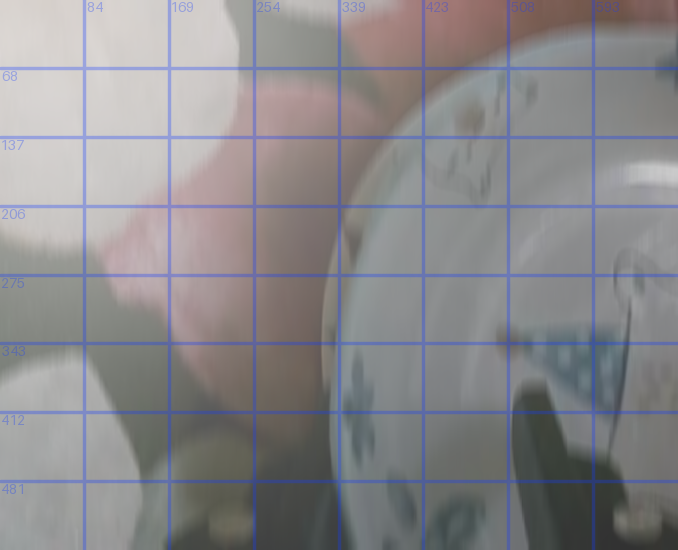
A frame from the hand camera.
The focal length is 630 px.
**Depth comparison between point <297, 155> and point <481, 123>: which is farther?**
point <297, 155>

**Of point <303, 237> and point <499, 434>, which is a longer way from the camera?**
point <303, 237>

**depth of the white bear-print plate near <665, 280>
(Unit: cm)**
roughly 13.8 cm

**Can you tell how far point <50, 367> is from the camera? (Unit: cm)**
roughly 16.6 cm

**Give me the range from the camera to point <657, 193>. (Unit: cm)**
roughly 14.1 cm

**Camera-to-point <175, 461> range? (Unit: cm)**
roughly 16.4 cm

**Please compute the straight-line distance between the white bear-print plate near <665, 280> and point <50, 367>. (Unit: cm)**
roughly 16.5 cm

